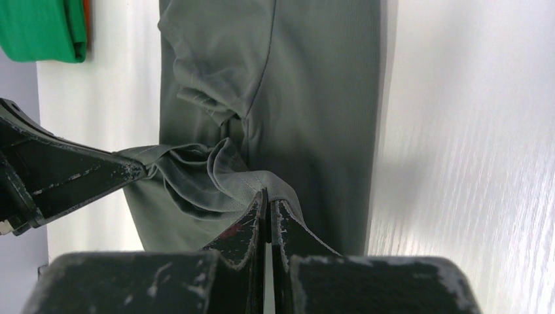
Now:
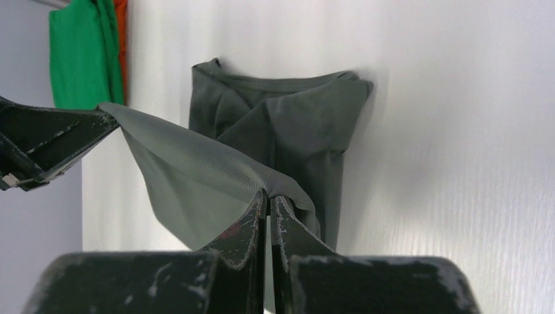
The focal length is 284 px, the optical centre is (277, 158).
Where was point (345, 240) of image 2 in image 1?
[383, 208]
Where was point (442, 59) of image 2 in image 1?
out of view
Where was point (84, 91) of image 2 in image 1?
[38, 20]
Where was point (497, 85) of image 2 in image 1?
out of view
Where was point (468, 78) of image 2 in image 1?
out of view
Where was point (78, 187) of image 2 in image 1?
hidden
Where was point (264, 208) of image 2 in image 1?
on the gripper
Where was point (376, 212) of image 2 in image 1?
[431, 174]
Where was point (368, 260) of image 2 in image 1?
on the gripper
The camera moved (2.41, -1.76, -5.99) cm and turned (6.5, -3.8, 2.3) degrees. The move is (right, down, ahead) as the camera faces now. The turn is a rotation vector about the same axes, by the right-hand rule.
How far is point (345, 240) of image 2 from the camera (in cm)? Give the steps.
In image 1: (383, 208)
Lens distortion: small
Without the rotation = (383, 208) rotated by (-6.5, 3.8, -2.3) degrees = (411, 239)
Disparity in x = 411 - 345 = 66 px
Pixels from centre = 411 - 277 = 134 px
Depth = (focal length * move right - pixels from centre * move ahead) / disparity = (284 * 2.41 - 134 * (-5.99)) / 66 = (684.44 - (-802.66)) / 66 = 1487.1 / 66 = 22.5 cm
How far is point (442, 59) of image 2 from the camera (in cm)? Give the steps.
In image 1: out of view, so can't triangulate
Depth ~ 18.2 cm
